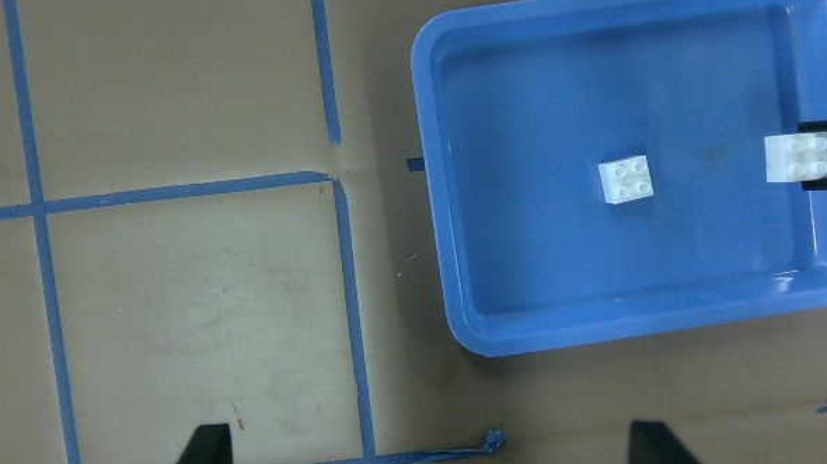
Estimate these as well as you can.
<question>The block near 627,175 closer than 16 cm to the fingertips? Return a boolean.</question>
<answer>False</answer>
